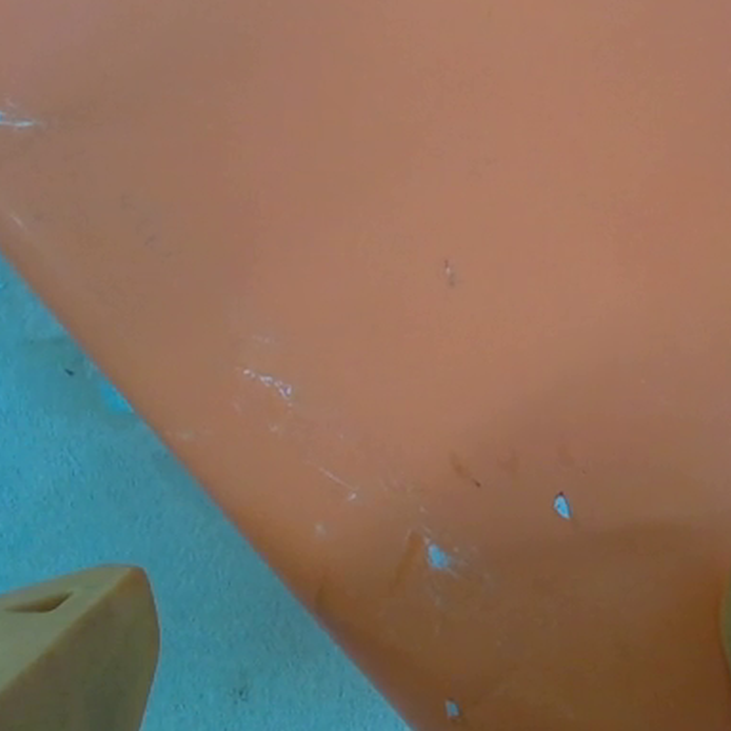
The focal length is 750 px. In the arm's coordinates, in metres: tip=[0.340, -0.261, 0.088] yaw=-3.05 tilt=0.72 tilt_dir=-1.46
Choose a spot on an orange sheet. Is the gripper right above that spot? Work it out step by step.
Orange sheet: pixel (551, 210)
Going straight down, the gripper lands at: (434, 589)
Offset right in the image: about 0.016 m
Offset up in the image: about 0.051 m
Image right, in the arm's axes = (cos(yaw), sin(yaw)) = (cos(-3.05), sin(-3.05)) = (-0.996, -0.091)
Image up, in the arm's axes = (-sin(yaw), cos(yaw)) = (0.091, -0.996)
Move = offset right * image right + offset up * image up = 0.016 * (-0.996, -0.091) + 0.051 * (0.091, -0.996) = (-0.011, -0.052) m
Goal = tip + move = (0.340, -0.261) + (-0.011, -0.052) = (0.329, -0.313) m
Length of the move = sqrt((-0.011)^2 + (-0.052)^2) = 0.053 m
Lined up (within 0.02 m)? 0.053 >= 0.02, so no
